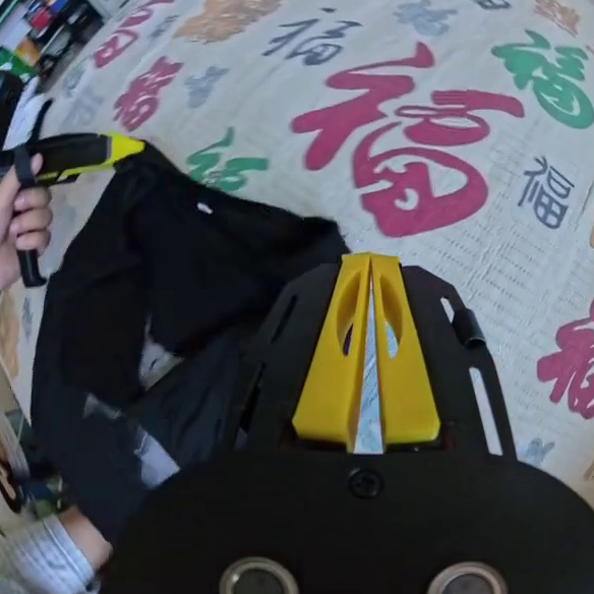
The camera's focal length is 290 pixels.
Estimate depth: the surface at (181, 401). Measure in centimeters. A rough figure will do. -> Roughly 27 cm
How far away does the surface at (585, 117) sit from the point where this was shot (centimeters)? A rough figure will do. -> Roughly 16 cm
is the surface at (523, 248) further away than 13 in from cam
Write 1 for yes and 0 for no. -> 0
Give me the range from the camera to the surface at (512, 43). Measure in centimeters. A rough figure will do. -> Roughly 17 cm
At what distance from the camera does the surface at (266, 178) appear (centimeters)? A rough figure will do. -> Roughly 24 cm
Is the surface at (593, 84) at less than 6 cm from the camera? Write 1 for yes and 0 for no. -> 0
